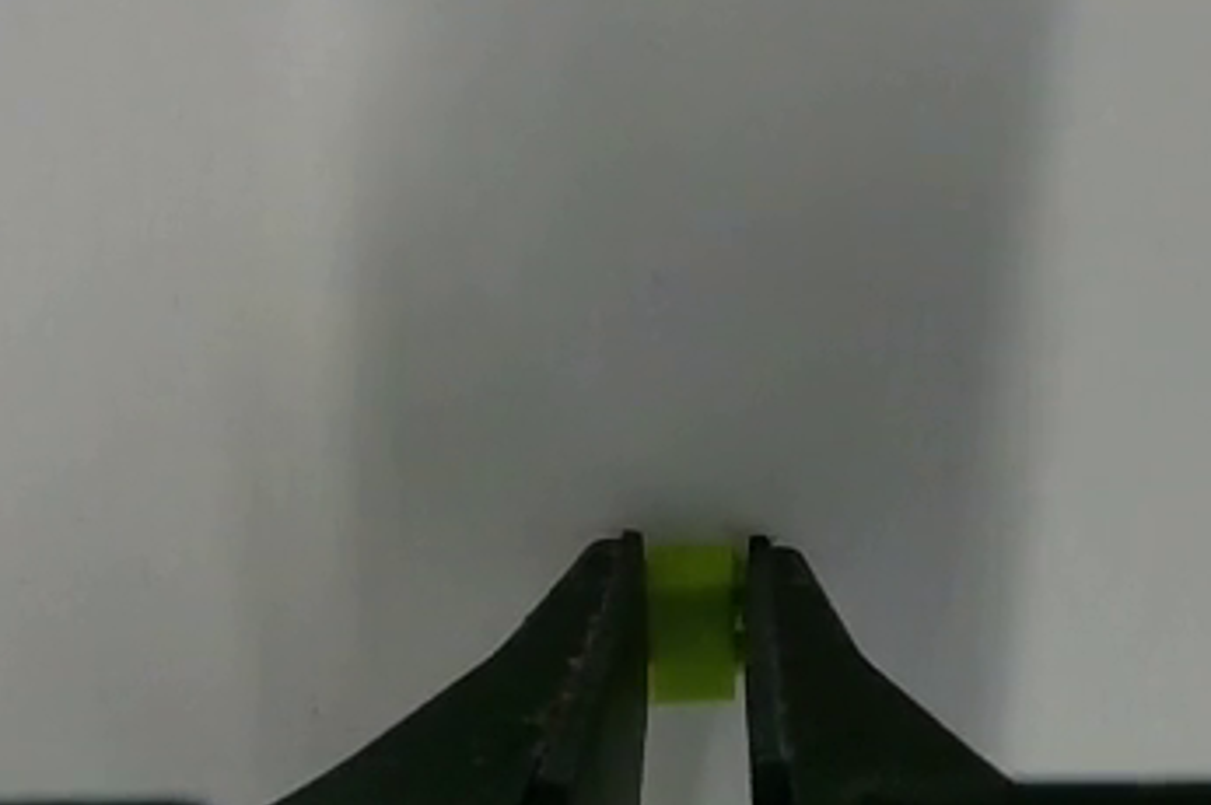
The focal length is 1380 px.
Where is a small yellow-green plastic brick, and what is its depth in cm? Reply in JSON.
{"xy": [694, 579], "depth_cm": 14.5}
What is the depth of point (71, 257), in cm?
13.1
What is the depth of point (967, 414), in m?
0.143
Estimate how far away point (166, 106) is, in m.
0.125
